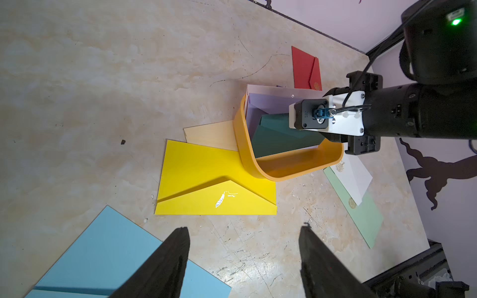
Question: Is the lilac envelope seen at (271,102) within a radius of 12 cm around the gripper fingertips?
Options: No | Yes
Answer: No

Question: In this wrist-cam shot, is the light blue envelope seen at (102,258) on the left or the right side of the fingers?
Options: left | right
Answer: left

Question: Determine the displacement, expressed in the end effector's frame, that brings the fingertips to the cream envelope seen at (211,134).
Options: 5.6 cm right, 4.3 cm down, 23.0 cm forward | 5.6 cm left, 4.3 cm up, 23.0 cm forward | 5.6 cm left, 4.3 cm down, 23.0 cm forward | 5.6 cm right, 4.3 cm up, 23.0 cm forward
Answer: 5.6 cm left, 4.3 cm down, 23.0 cm forward

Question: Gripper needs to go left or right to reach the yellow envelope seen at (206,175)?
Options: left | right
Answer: left

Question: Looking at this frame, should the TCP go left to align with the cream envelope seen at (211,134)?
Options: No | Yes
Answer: Yes

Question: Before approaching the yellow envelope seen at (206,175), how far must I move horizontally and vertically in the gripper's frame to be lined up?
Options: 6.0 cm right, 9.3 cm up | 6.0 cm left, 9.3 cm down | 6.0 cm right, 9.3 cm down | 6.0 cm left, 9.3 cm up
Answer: 6.0 cm left, 9.3 cm down

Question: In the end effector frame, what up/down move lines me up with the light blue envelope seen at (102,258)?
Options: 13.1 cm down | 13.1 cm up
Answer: 13.1 cm down

